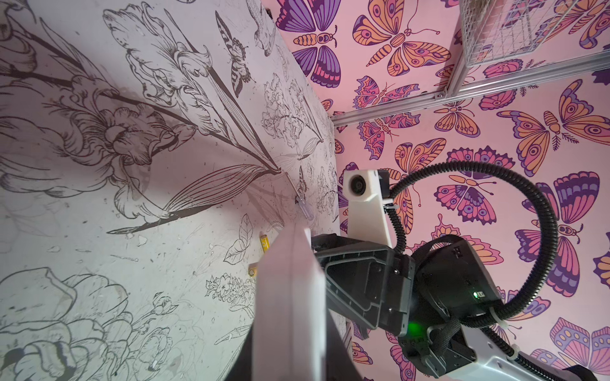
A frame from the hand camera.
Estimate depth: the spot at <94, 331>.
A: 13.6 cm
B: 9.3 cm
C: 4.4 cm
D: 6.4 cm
A
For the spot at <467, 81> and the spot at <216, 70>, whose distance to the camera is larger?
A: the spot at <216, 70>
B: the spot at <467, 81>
B
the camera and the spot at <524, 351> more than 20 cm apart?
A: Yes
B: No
A
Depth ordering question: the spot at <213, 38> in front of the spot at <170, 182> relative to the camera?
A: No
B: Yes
A
